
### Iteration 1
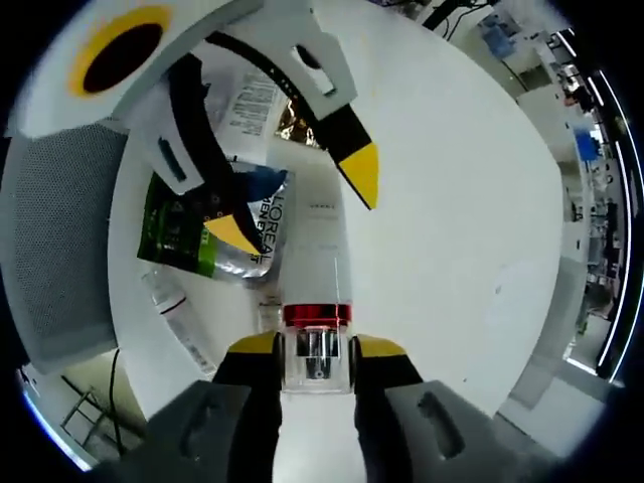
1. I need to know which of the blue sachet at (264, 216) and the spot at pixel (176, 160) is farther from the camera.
the blue sachet at (264, 216)
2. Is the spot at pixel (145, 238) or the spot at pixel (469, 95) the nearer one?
the spot at pixel (145, 238)
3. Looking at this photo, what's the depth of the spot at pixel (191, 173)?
3.4 inches
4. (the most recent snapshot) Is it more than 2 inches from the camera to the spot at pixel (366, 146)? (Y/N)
Y

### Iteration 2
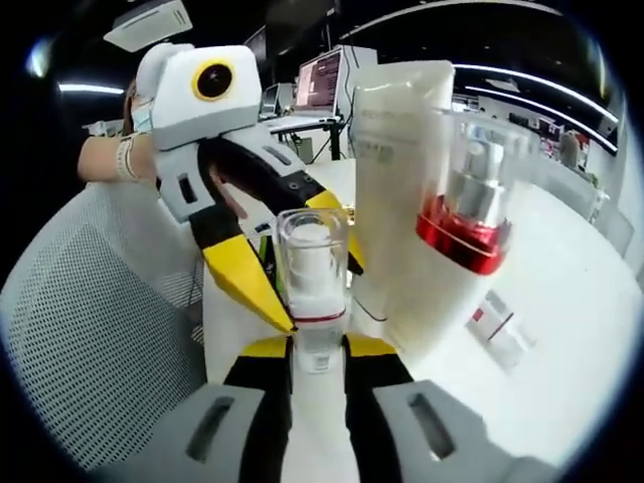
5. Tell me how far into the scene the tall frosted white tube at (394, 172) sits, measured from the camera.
3.5 inches

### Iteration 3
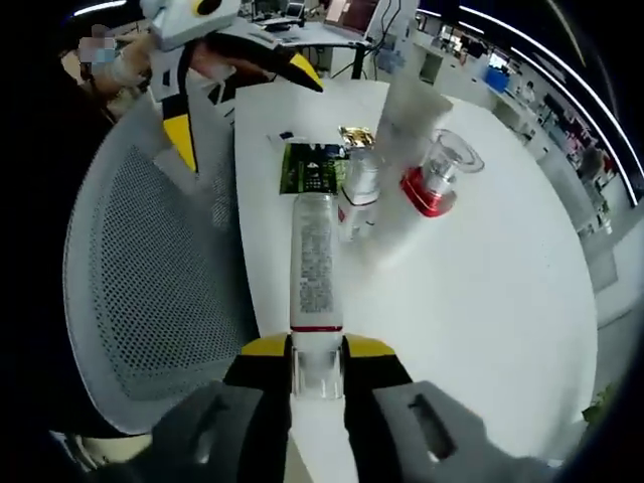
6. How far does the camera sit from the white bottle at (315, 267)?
4.5 inches

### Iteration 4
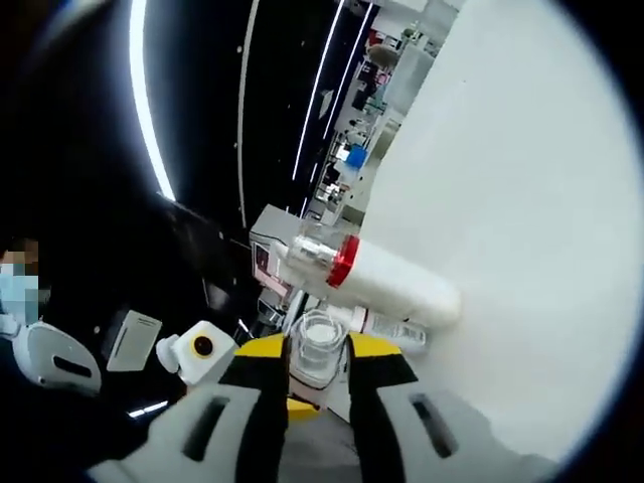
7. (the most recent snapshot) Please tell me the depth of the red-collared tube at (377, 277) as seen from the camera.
5.9 inches

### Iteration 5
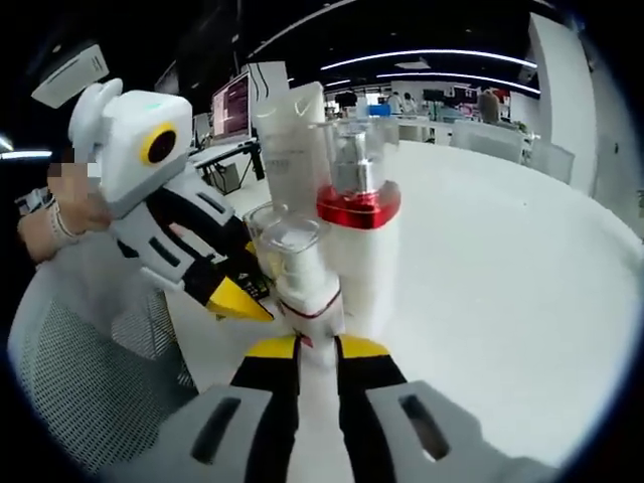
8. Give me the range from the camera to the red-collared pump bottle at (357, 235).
3.8 inches
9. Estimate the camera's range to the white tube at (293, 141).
4.3 inches
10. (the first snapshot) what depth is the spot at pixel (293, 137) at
7.5 inches
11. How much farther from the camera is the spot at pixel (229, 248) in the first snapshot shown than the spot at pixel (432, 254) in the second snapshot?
4.5 inches
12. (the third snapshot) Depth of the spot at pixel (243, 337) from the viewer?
7.7 inches
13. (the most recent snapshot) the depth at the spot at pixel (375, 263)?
4.1 inches
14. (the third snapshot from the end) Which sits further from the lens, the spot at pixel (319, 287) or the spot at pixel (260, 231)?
the spot at pixel (260, 231)
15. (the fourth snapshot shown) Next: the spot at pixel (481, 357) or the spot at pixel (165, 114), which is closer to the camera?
the spot at pixel (481, 357)
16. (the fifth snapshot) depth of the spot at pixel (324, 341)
4.7 inches
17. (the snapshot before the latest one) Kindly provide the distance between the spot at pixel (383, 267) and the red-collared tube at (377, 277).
0.3 inches
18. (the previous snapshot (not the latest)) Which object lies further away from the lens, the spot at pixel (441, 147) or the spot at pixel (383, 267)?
the spot at pixel (441, 147)
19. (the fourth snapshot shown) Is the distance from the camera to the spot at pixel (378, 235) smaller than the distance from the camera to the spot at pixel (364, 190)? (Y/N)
Y
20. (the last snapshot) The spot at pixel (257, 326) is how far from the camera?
7.6 inches
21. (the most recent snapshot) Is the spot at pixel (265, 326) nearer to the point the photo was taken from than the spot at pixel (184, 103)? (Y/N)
N
